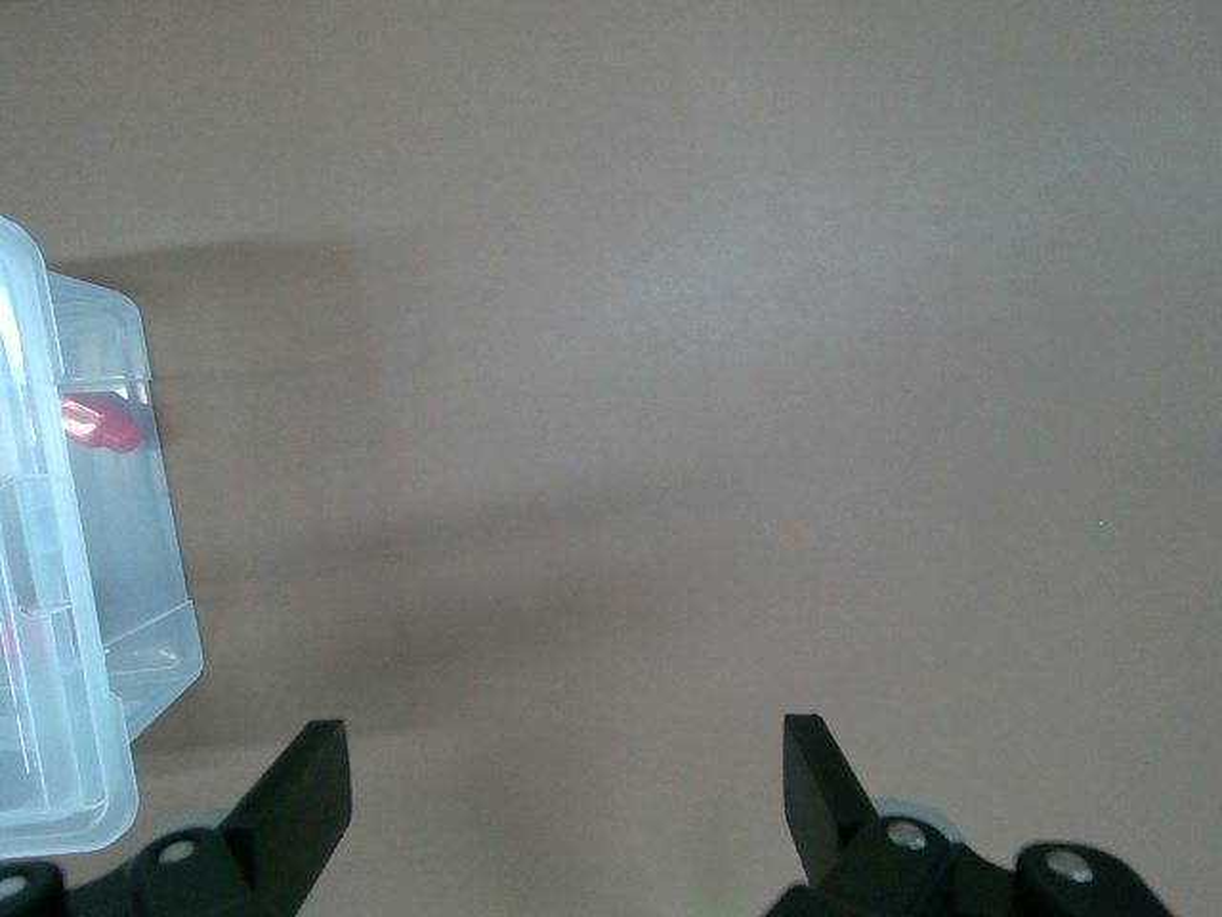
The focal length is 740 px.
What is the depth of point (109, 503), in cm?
58.9
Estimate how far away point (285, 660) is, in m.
0.640
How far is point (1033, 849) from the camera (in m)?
0.102
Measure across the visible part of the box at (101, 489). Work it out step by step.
Physical size ≈ 40.6 cm
Opposite edges: (101, 289), (101, 845)
Apparent size = 845 − 289 = 556 px
